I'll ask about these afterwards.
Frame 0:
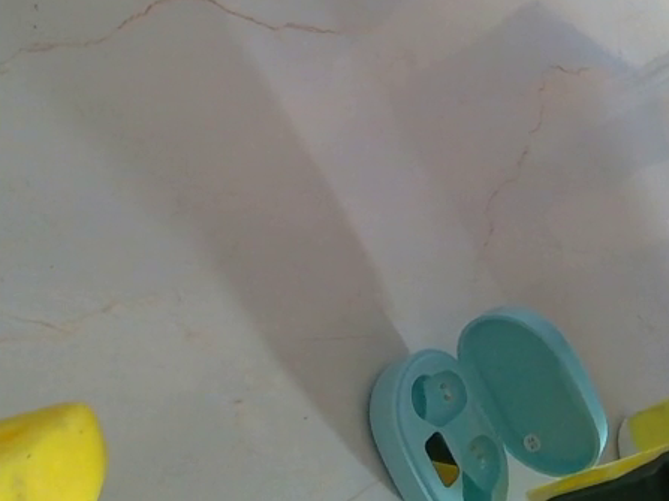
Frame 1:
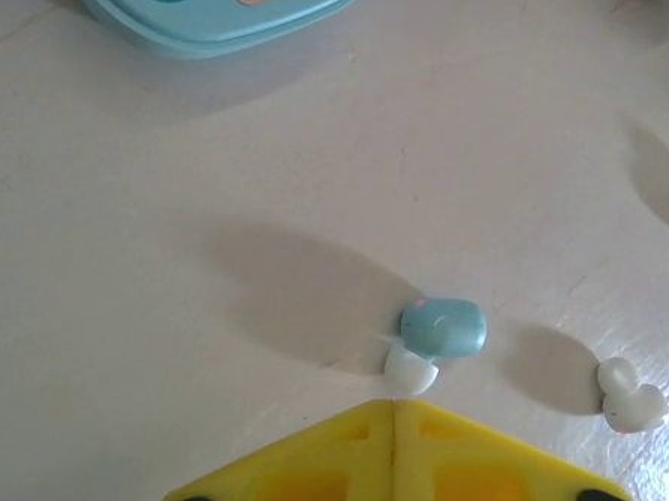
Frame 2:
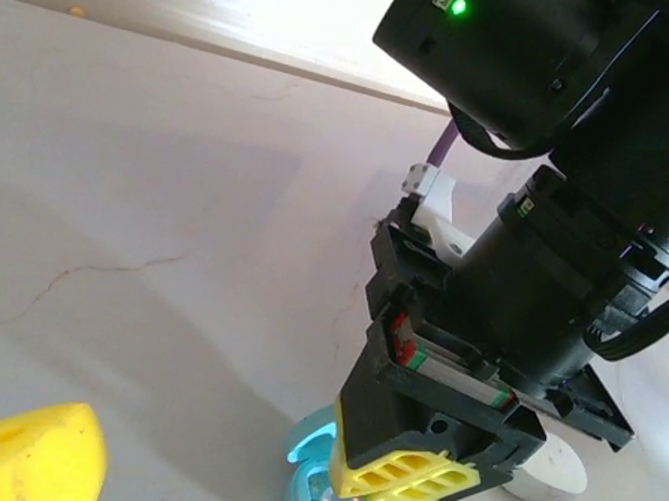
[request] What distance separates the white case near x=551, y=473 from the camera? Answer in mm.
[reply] Around 339 millimeters.
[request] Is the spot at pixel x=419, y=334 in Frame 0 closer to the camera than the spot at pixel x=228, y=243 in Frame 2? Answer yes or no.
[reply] Yes.
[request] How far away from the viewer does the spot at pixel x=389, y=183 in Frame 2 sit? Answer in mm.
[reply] Around 569 millimeters.
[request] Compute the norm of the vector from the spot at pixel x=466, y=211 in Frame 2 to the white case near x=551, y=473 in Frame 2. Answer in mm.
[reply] Around 314 millimeters.
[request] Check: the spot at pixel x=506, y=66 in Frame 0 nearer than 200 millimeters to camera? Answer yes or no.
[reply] No.
